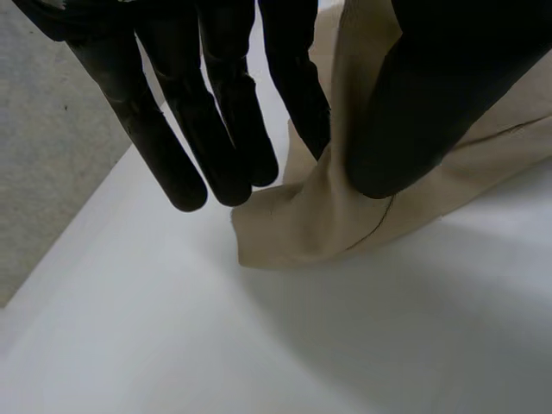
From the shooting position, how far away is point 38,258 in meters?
0.482

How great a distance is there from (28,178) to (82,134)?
0.304ft

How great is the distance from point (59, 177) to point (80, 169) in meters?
0.030

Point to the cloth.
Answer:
(333, 207)

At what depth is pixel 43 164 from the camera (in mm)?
463

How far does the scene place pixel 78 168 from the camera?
49.6cm

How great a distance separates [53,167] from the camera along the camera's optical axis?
1.553ft

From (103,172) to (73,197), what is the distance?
0.056 meters

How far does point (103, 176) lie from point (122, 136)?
0.069 m

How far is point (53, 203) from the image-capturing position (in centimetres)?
48.3

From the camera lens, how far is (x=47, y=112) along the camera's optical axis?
0.454m

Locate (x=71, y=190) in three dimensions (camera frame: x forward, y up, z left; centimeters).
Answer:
(49.6, 2.9, 30.3)

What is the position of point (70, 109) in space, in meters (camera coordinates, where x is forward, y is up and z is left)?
(0.471, 0.142, 0.290)

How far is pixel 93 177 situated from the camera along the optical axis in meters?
0.514

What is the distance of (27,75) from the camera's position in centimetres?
43.0
